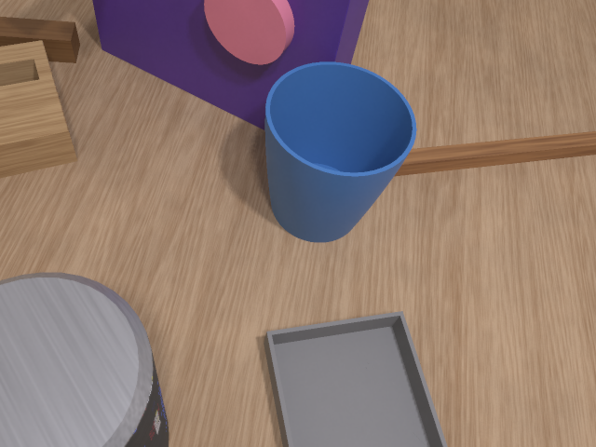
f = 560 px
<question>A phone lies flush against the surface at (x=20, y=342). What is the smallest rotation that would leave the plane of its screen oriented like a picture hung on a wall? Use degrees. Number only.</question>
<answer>90</answer>
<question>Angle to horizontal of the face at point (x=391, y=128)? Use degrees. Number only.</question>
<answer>84</answer>
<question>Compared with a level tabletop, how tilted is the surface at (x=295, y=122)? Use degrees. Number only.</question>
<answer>82</answer>
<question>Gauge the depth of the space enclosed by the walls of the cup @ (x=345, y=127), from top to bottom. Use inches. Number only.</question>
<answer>3</answer>
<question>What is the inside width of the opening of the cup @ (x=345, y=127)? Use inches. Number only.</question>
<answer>3</answer>
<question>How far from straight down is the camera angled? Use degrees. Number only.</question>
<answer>34</answer>
